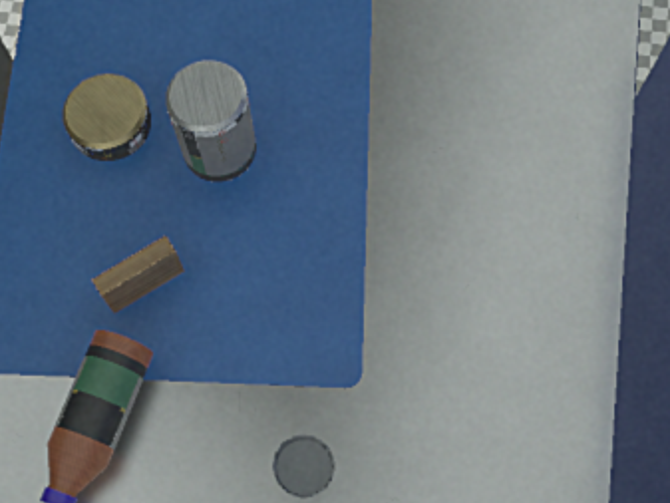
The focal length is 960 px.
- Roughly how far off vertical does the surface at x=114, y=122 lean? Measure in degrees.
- 90°.
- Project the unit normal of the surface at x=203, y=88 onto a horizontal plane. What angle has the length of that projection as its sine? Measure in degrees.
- 0°.
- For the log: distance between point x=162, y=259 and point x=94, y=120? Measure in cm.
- 17.5 cm.
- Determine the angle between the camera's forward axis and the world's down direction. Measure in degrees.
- 21°.
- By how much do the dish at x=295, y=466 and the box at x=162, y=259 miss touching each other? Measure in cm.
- 19.3 cm.
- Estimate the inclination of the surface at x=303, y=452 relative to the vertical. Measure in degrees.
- 88°.
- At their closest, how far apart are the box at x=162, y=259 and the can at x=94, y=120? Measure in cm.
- 11.9 cm.
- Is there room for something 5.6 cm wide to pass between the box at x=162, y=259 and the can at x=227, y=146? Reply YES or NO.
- YES.
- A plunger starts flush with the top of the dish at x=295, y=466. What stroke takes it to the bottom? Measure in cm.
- 1.0 cm.
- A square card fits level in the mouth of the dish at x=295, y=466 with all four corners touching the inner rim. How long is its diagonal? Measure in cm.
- 5.3 cm.
